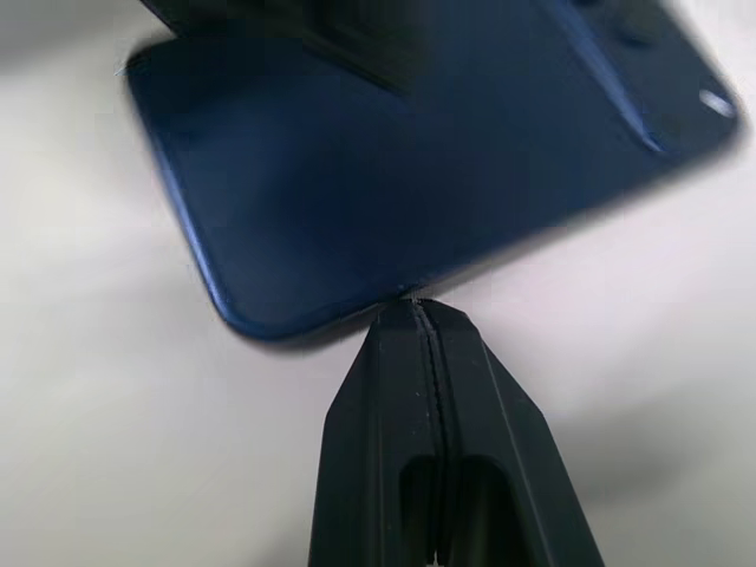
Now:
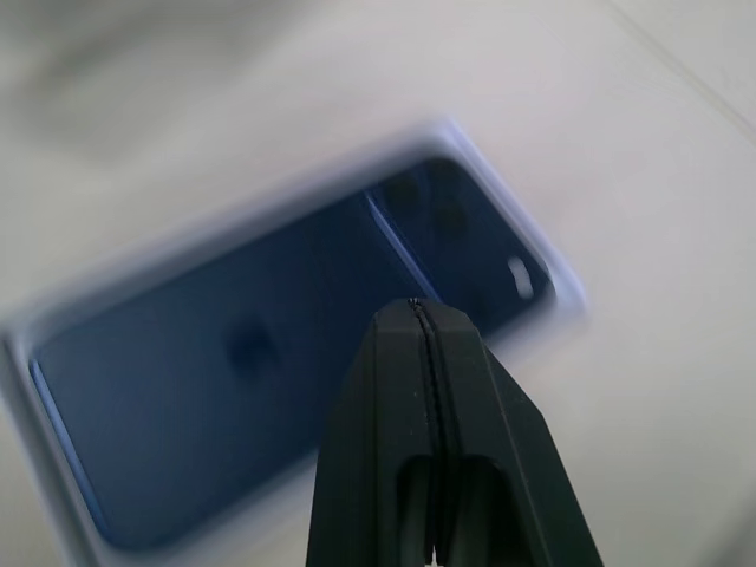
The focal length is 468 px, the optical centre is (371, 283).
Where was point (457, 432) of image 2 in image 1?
on the gripper
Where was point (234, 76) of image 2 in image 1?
hidden
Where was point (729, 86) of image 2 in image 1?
out of view
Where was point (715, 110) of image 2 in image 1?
out of view
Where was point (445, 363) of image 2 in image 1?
on the gripper
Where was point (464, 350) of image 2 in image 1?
on the gripper
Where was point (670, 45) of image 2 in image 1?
out of view
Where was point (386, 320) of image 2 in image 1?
on the gripper
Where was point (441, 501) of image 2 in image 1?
on the gripper
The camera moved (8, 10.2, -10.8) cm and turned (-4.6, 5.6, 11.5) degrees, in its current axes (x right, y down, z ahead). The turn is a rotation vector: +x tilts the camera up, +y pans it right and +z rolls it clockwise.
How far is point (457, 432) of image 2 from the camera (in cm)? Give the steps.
Match in image 1: it moves with the camera, so can't triangulate
Estimated depth ≈ 6.0 cm
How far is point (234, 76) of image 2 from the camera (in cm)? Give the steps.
Match in image 1: hidden, so can't triangulate
Estimated depth ≈ 19.3 cm
